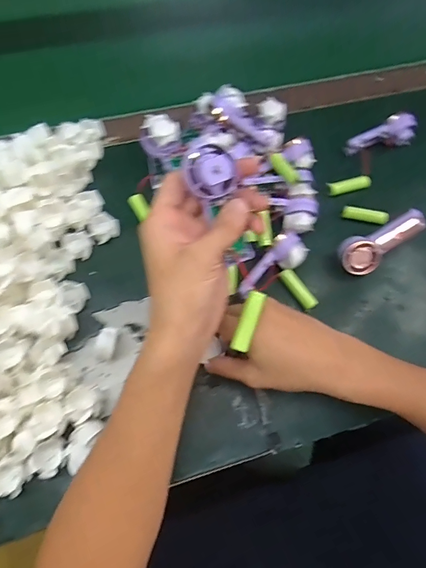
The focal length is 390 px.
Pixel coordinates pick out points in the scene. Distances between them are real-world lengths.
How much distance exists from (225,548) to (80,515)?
0.299m

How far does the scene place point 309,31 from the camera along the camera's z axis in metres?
1.409

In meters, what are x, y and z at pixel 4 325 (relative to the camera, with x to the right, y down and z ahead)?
(-0.189, 0.038, 0.348)

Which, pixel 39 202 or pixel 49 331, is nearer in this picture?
pixel 49 331

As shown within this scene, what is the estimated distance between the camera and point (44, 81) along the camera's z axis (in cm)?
74.5

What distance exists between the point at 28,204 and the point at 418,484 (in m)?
0.571

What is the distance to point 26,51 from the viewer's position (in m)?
0.715

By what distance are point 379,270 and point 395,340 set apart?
0.263 feet

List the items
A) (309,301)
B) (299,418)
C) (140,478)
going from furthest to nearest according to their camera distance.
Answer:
(309,301) > (299,418) > (140,478)

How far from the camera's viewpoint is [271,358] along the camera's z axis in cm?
33.3

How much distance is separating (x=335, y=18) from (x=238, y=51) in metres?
0.451

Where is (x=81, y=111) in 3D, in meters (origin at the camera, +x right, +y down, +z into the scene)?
(-0.271, -0.356, 0.797)

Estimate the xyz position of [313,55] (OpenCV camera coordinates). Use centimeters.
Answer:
(38.4, -87.5, 147.8)

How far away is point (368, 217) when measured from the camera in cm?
46.0

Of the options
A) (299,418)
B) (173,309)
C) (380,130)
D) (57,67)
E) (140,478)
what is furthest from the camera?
(57,67)

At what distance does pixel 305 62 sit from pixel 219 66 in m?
0.609

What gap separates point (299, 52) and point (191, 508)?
1585 mm

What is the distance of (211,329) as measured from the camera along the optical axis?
0.291 meters

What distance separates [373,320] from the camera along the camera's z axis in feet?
1.402

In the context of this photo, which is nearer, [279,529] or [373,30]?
[279,529]

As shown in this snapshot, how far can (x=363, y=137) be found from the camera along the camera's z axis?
0.492 m

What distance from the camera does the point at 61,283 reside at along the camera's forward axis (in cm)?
40.0

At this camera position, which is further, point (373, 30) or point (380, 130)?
point (373, 30)
